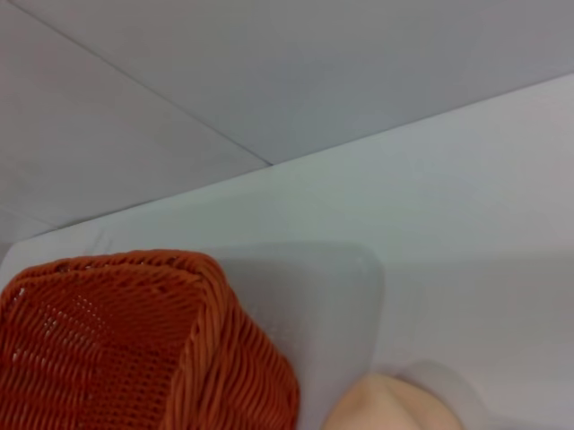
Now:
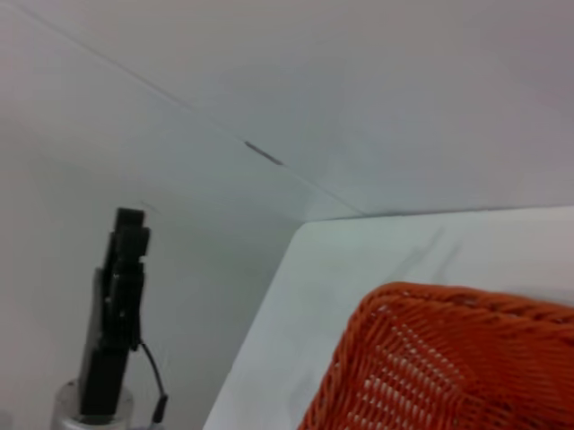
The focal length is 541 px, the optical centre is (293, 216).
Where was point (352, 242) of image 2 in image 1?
[47, 253]
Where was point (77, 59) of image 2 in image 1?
out of view
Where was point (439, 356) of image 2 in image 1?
[77, 322]
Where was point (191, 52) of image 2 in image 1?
out of view
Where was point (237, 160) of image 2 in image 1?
out of view
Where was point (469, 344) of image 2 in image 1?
[82, 303]
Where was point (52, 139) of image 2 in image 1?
out of view
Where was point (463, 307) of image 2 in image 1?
[62, 273]
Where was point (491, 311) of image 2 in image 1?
[75, 270]
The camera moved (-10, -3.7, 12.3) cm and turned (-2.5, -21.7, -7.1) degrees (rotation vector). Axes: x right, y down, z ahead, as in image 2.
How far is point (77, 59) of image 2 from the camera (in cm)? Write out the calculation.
Same point in image 1: out of view, so can't triangulate
Depth by eye ≈ 50.3 cm
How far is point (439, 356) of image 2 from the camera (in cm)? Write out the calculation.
Same point in image 1: (77, 322)
Lens distortion: small
Without the rotation = (77, 322) rotated by (2.5, 21.7, 7.1) degrees = (284, 277)
Shift in x = 284 - 439 = -155 px
Pixels from centre = 284 - 293 = -9 px
Depth = (focal length × move right - pixels from centre × move ahead) / shift = (541 × (-10) - (-9) × 12.3) / (-155) = (-5410 - (-110.7)) / (-155) = -5299.3 / (-155) = 34.2 cm
